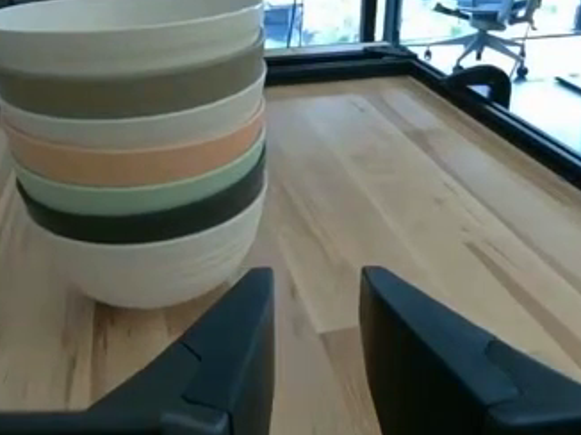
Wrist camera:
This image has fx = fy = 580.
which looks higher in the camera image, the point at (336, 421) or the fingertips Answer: the fingertips
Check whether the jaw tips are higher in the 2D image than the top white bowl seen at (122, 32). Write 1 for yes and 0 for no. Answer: 0
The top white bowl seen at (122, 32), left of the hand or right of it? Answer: left
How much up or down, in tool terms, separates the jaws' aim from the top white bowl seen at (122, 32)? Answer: 3.2 centimeters up
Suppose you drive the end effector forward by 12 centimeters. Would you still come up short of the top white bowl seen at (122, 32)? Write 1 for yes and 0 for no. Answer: 1
